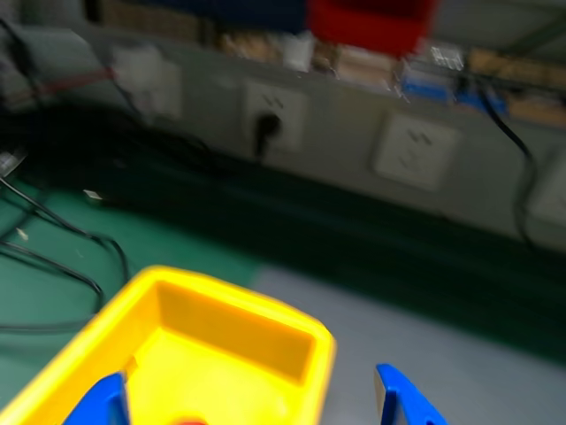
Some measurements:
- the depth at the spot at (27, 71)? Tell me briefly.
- 400 millimeters or so.
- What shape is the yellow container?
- Rectangular with rounded corners
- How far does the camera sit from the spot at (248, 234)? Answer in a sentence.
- It's about 383 millimeters away.
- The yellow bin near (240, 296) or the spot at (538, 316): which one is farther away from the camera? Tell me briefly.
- The spot at (538, 316), by depth.
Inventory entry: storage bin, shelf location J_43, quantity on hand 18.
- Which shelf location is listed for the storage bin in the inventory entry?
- The storage bin is listed at shelf location J_43.
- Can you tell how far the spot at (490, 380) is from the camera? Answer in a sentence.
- I'd say 245 millimeters.
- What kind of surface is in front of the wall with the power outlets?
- It is a flat work surface that is partly green and partly grey.
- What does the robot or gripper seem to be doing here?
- It seems to be reaching over a yellow container, perhaps to pick something up or put something in, though the photo doesn't make it certain.
